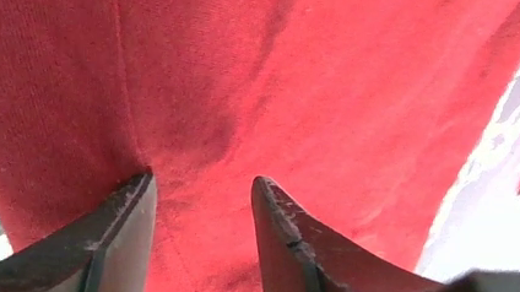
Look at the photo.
Prompt: how far is the cloth at 217,4 away from the gripper tips
No need to be exact.
Response: Looks like 6 cm.

